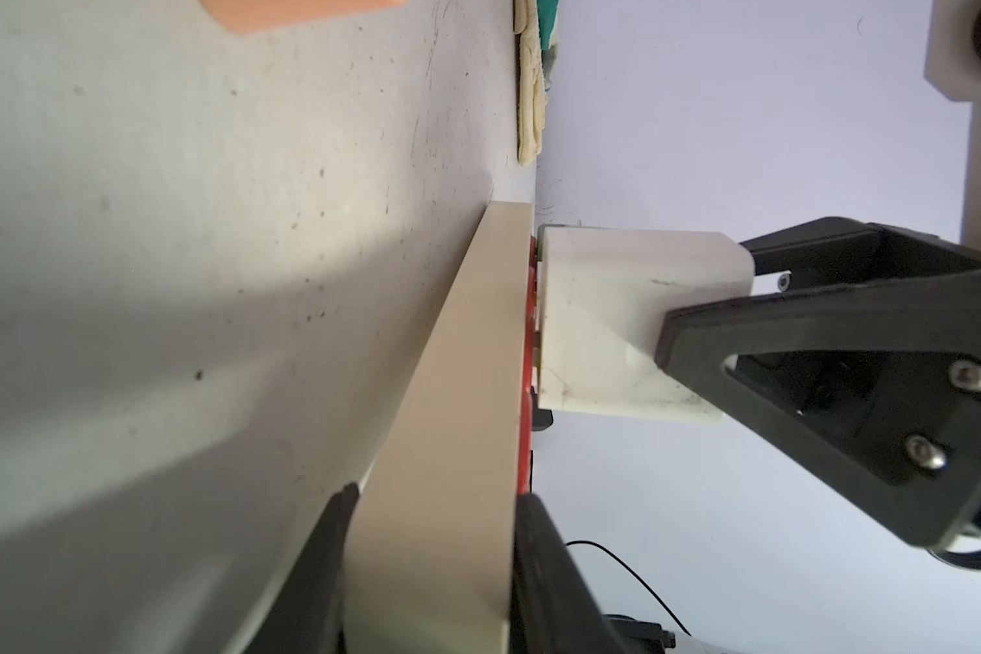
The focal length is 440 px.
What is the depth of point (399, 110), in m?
0.133
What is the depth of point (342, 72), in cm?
9.4
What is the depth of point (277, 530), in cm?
8.5
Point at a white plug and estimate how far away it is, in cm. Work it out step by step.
Position in the image: (623, 321)
Opposite edges: (640, 416), (648, 231)
Span in the image = √((648 − 640)² + (416 − 231)²) = 185 px
Physical span ≈ 6.2 cm
Distance = focal length × physical span ÷ span in the image = 440 × 6.2 ÷ 185 = 14.7 cm
